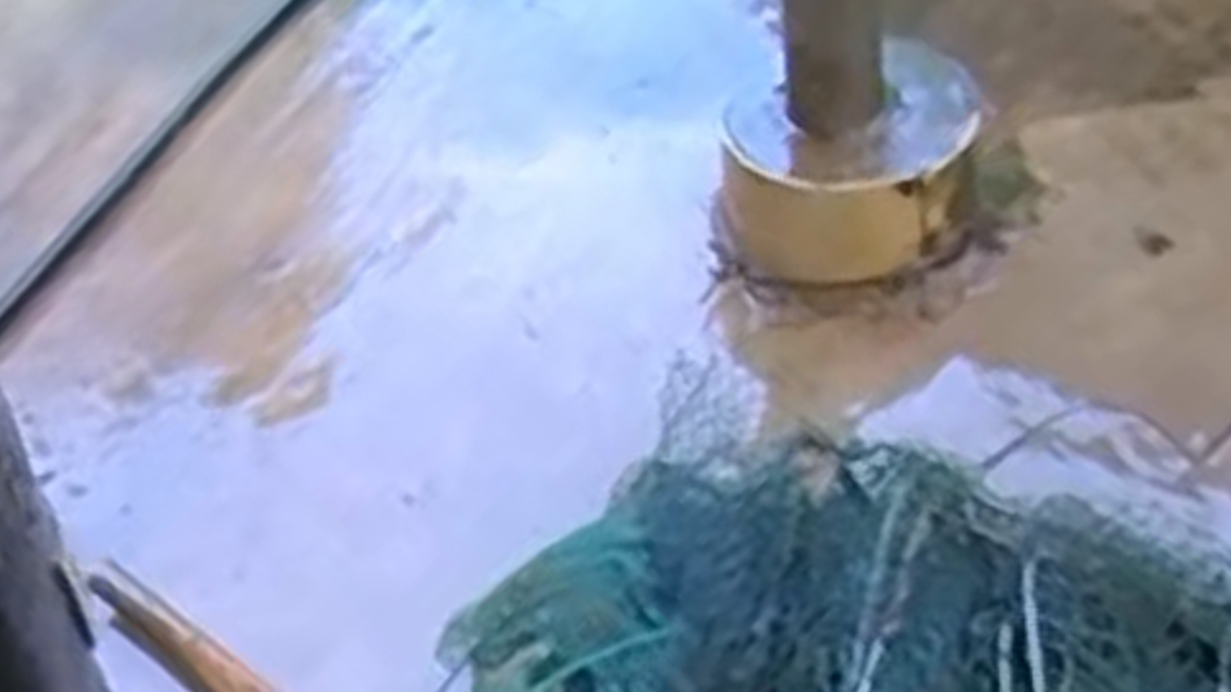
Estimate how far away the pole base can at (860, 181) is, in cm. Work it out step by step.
Edges: (721, 162), (972, 162)
Physical size ≈ 15.4 cm
Size in pixels = 972 − 721 = 251 px
Focal length ≈ 1750 px
Depth = focal length × physical size ÷ size in pixels = 1750 × 15.4 ÷ 251 = 107.4 cm
